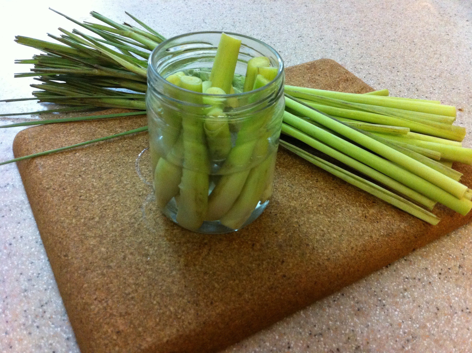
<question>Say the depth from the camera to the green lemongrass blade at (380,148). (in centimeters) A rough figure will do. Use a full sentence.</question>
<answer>Along the camera's viewing axis, the green lemongrass blade at (380,148) is 36 cm out.</answer>
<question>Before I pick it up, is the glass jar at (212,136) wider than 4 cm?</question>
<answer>Yes.</answer>
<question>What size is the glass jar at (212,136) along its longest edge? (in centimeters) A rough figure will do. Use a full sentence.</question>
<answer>Measured end to end, the glass jar at (212,136) is approximately 11 cm.</answer>
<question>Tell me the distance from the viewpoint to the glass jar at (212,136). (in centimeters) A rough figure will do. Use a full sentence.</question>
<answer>Measured from the camera, the glass jar at (212,136) is 28 cm away.</answer>
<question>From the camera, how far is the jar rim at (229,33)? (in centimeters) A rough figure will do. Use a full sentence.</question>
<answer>From the viewpoint of this photo, the jar rim at (229,33) is 31 cm away.</answer>
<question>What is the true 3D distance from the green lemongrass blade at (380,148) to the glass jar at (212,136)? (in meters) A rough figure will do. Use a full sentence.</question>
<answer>The 3D distance between the green lemongrass blade at (380,148) and the glass jar at (212,136) comes to 0.13 m.</answer>
